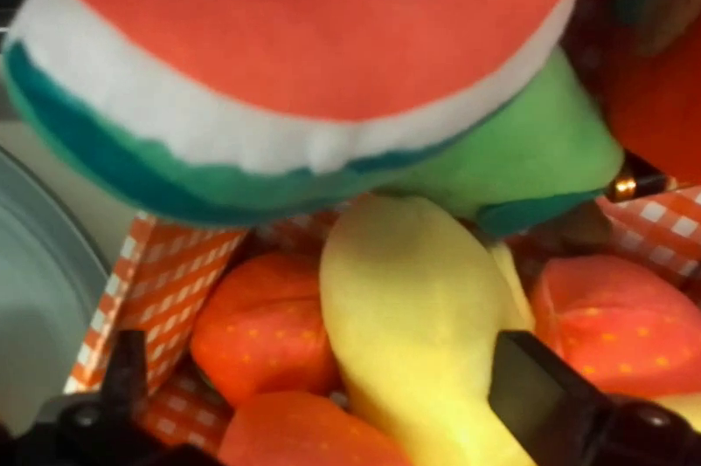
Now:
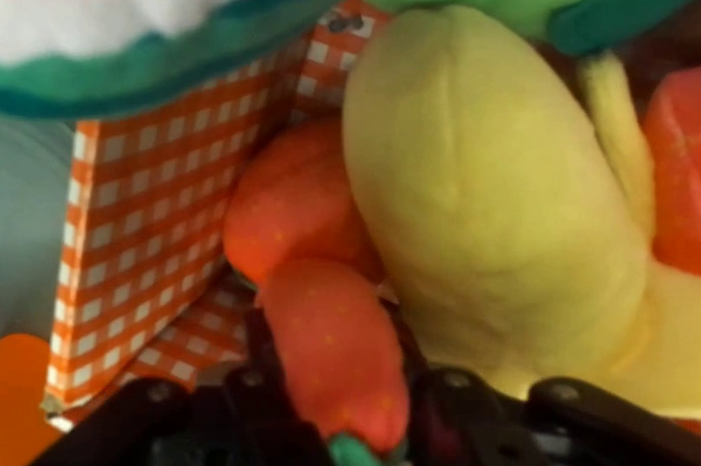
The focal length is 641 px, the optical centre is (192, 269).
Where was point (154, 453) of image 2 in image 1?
on the gripper
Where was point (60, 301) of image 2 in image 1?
[73, 377]
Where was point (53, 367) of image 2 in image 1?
hidden
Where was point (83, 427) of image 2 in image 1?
on the gripper
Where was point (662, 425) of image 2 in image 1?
on the gripper
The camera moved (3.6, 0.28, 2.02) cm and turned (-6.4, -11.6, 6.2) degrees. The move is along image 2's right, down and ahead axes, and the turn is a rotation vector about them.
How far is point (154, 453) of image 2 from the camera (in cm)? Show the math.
Same point in image 1: it moves with the camera, so can't triangulate
Estimated depth: about 11.4 cm
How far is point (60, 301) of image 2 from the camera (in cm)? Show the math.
Same point in image 1: (73, 377)
Lens distortion: small
With the camera's turn undone = (73, 377) rotated by (6.4, 11.6, -6.2) degrees = (213, 308)
Shift in x = 213 - 60 = 153 px
Pixels from centre = 213 - 192 = 21 px
Depth = (focal length * move right - pixels from centre * move ahead) / shift = (641 * 3.6 - 21 * 2.02) / 153 = (2307.6 - 42.42) / 153 = 2265.18 / 153 = 14.8 cm
